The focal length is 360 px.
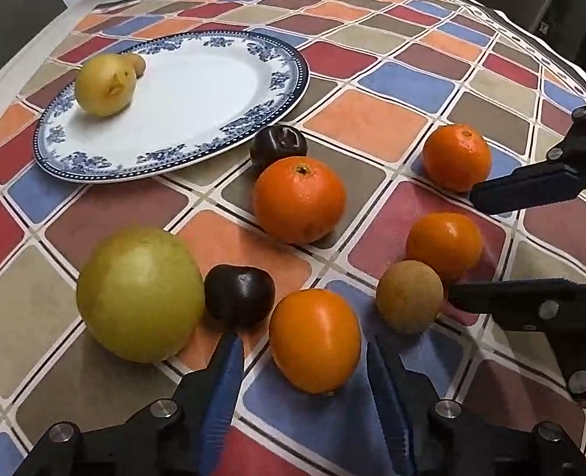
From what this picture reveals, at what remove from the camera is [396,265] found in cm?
13.4

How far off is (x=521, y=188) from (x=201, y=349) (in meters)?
0.150

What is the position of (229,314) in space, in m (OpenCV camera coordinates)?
(-0.023, 0.028, 0.126)

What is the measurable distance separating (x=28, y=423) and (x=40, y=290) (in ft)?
0.224

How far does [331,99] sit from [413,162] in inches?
3.21

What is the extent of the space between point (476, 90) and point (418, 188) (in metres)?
0.164

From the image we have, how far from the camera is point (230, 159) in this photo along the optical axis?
0.660 feet

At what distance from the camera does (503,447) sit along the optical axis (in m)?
0.060

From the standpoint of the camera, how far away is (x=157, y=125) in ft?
0.726

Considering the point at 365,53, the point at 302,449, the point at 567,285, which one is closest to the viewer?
the point at 567,285

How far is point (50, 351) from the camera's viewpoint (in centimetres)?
12.9

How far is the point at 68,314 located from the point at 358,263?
13.9cm

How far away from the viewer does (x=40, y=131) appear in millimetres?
214

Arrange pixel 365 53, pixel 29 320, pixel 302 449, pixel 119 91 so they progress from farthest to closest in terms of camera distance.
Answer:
pixel 365 53 → pixel 119 91 → pixel 29 320 → pixel 302 449

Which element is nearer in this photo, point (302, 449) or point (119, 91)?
point (302, 449)

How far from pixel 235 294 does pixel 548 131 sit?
29.0cm

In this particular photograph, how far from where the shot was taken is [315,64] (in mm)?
281

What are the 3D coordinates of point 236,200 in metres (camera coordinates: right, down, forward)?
(-0.029, -0.019, 0.182)

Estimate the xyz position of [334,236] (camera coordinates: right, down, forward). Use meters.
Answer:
(0.019, -0.001, 0.168)

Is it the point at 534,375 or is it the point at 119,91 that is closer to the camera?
the point at 534,375

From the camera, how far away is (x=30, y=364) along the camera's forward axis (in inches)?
4.90

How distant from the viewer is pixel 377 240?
16.7 centimetres
